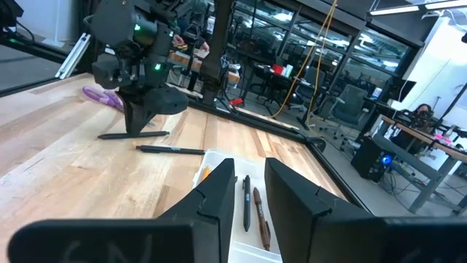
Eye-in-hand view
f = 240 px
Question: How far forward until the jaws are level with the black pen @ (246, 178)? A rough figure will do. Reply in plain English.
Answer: The axial distance from the jaws to the black pen @ (246, 178) is 0.30 m.

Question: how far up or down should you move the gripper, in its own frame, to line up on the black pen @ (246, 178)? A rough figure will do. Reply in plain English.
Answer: In gripper coordinates, the vertical correction needed to align with the black pen @ (246, 178) is 0.19 m down.

